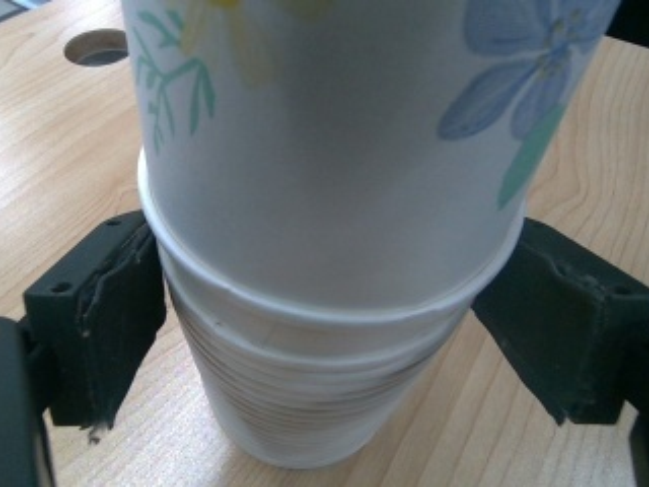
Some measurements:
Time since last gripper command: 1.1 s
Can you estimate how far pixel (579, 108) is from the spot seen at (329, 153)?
0.313 m

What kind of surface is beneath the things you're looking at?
They are on a light wood-grain tabletop.

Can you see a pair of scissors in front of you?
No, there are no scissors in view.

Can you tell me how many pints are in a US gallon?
8 pints

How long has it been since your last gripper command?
It has been 1.1 seconds since my last gripper command.

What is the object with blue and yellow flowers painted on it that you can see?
It is a paper cup.

